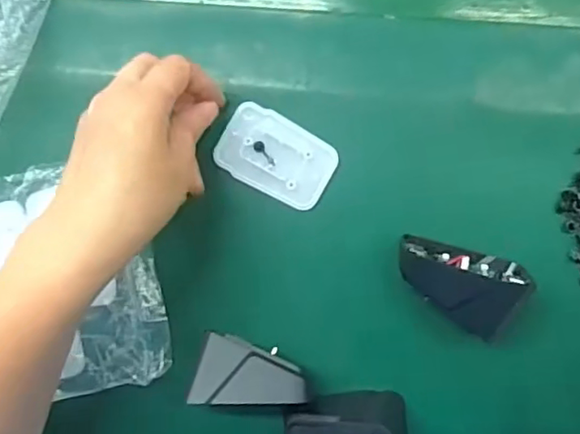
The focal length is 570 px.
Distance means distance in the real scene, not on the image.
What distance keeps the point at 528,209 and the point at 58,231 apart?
253mm

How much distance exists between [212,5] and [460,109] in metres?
0.169

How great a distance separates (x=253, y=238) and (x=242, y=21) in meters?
0.136

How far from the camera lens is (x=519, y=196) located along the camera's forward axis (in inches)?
13.02

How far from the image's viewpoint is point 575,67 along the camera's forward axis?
326 millimetres

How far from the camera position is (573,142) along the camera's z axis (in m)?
0.324

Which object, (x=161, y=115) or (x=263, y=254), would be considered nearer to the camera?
(x=161, y=115)

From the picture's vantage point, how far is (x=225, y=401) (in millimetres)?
309

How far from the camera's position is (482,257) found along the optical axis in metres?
0.331

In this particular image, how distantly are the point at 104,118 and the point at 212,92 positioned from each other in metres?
0.076

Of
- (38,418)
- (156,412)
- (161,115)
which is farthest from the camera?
(156,412)

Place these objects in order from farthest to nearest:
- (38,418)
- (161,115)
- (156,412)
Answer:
(156,412)
(38,418)
(161,115)

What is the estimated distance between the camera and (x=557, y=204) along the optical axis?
0.326 metres

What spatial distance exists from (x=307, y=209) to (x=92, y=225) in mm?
128

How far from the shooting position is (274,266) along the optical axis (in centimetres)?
34.7

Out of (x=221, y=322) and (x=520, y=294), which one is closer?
(x=520, y=294)

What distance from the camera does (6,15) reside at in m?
0.348

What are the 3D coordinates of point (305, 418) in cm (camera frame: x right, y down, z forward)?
(0.9, 11.0, 32.5)

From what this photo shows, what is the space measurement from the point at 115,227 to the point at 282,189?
11.0cm

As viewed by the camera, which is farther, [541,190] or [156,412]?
[156,412]

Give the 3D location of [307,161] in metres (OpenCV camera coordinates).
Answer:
(0.010, -0.034, 0.341)

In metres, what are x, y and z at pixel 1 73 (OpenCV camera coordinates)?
(-0.185, -0.092, 0.363)

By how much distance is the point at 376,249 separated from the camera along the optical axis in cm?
33.7
